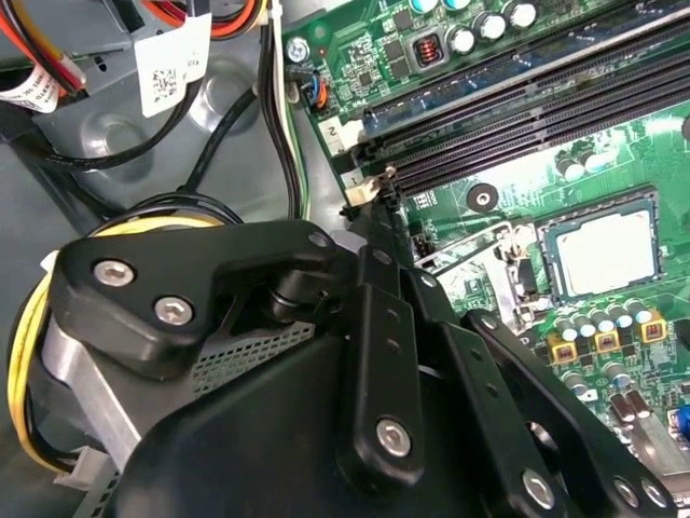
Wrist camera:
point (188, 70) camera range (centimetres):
8.6
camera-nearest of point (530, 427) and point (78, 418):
point (78, 418)
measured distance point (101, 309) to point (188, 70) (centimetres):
5.0
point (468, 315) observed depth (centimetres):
12.2
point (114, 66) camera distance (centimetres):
15.5
